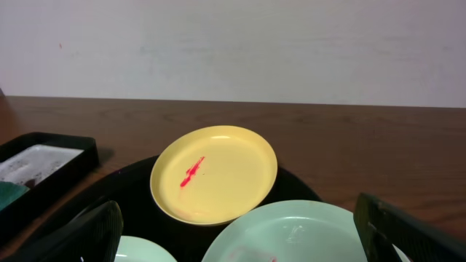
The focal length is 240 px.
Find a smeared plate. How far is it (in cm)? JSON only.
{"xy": [214, 174], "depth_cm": 34.6}
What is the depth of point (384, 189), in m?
0.321
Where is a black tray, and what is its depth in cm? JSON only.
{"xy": [186, 239], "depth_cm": 26.7}
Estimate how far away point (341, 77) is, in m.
0.522
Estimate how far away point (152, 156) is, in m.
0.425
